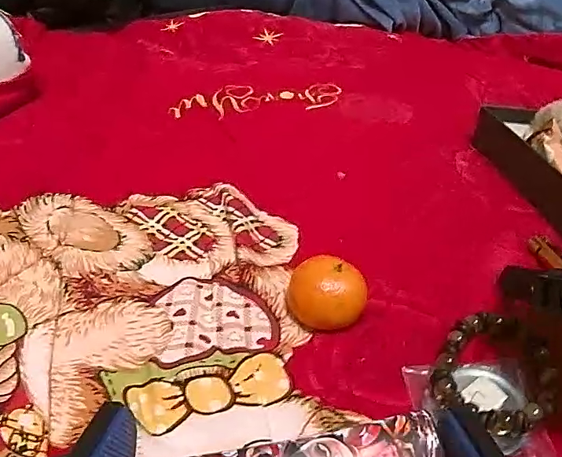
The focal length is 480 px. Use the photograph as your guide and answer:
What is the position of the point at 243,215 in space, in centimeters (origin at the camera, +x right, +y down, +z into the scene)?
(-2.2, -0.8, 28.4)

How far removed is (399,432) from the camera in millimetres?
105

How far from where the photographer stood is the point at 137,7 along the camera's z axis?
2.069 feet

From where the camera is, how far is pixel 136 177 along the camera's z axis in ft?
1.02

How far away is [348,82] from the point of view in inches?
20.14

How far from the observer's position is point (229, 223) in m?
0.28

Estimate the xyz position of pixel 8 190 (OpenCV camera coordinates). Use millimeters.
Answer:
(-173, -28, 272)

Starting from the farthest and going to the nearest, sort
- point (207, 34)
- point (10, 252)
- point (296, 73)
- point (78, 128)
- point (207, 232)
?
point (207, 34) → point (296, 73) → point (78, 128) → point (207, 232) → point (10, 252)

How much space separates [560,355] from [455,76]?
17.13 inches

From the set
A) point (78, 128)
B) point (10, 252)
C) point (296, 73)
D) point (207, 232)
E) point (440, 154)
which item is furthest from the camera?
point (296, 73)

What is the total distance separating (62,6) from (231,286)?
528 millimetres

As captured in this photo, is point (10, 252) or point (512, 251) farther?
point (512, 251)

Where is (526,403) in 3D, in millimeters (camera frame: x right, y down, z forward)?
(114, 78, 191)

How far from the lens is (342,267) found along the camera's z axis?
0.23 metres

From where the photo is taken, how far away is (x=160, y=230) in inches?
10.83

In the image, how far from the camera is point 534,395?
19.6cm

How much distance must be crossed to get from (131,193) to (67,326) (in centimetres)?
11.7

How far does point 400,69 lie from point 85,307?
470 mm

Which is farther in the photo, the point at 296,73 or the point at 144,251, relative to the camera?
the point at 296,73

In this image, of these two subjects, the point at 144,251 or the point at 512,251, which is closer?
the point at 144,251

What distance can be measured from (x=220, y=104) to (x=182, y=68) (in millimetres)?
101

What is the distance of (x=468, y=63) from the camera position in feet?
1.99

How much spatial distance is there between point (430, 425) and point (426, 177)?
27.6 cm
